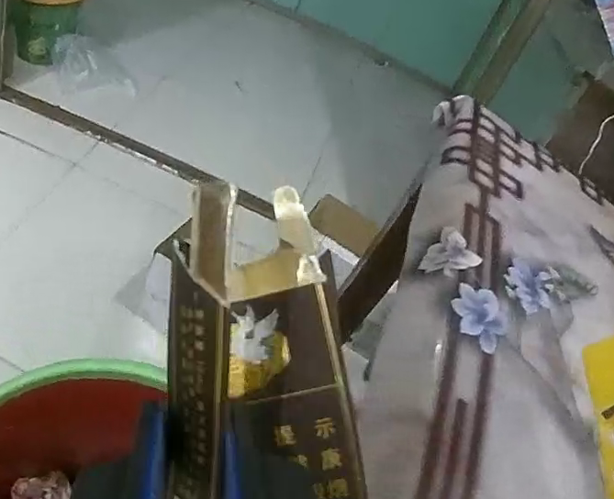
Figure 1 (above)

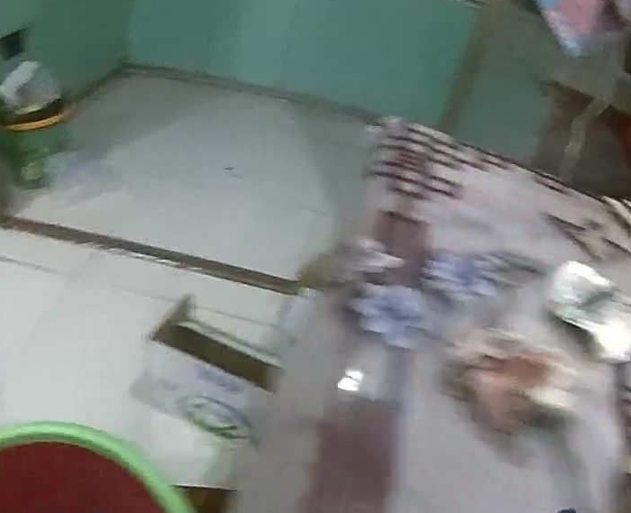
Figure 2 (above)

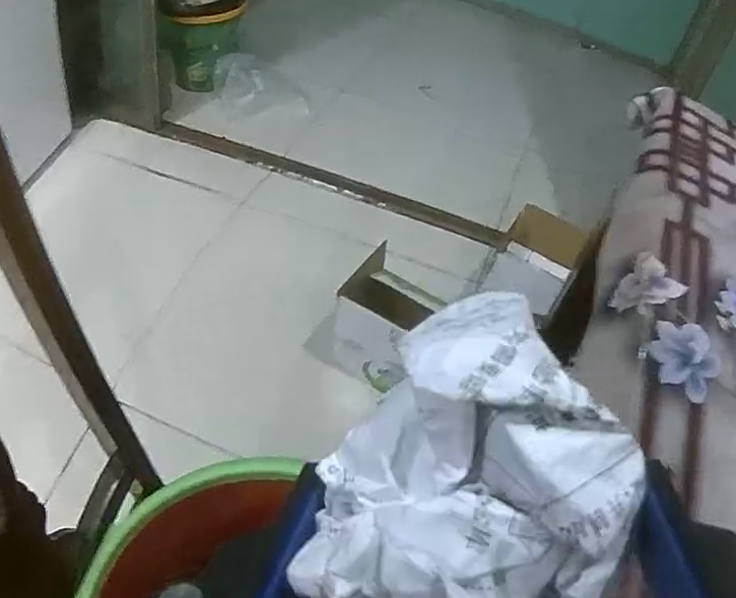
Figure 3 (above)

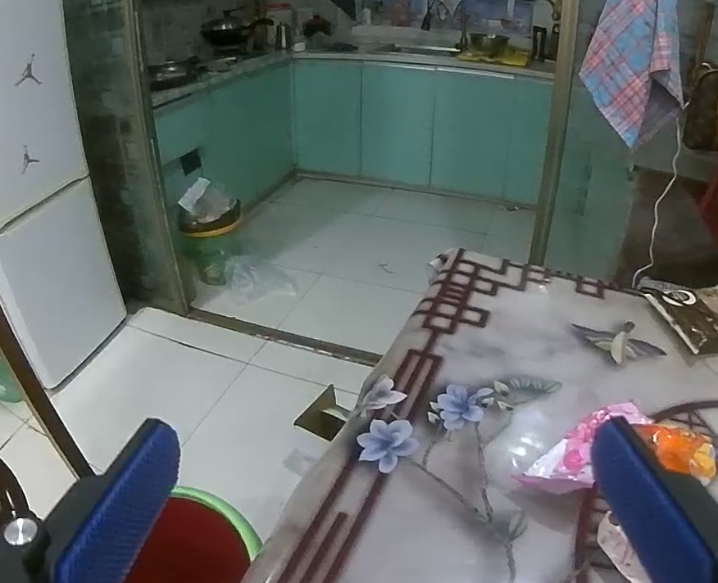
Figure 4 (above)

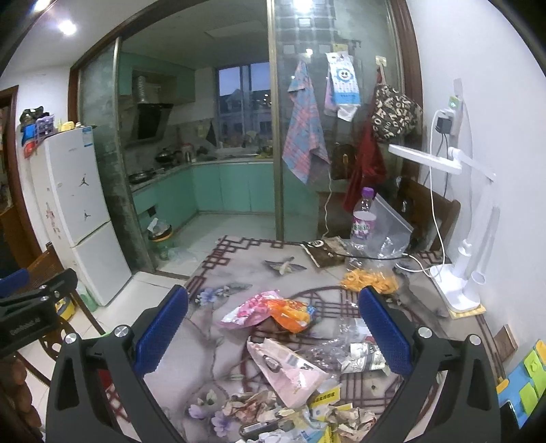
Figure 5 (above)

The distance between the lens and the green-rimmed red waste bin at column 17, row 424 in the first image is three hundred fifty-nine millimetres.
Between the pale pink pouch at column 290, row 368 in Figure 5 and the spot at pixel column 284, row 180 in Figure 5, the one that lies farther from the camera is the spot at pixel column 284, row 180 in Figure 5.
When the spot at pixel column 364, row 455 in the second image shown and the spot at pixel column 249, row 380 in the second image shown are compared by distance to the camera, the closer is the spot at pixel column 364, row 455 in the second image shown.
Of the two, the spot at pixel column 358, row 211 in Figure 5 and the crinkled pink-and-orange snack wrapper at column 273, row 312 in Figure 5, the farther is the spot at pixel column 358, row 211 in Figure 5.
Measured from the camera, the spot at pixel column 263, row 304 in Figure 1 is one hundred eighteen millimetres away.
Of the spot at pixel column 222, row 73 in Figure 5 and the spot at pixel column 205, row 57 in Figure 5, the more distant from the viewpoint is the spot at pixel column 222, row 73 in Figure 5.
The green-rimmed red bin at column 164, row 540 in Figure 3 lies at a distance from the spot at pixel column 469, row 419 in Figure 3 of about three hundred fifty-five millimetres.
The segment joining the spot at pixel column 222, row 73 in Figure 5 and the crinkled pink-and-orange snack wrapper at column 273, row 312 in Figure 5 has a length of three thousand five hundred forty-nine millimetres.
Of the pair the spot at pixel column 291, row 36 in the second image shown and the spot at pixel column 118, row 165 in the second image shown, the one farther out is the spot at pixel column 291, row 36 in the second image shown.
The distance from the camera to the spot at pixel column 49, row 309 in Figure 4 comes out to one thousand four hundred seventy-six millimetres.
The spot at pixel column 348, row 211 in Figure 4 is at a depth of two thousand six hundred six millimetres.
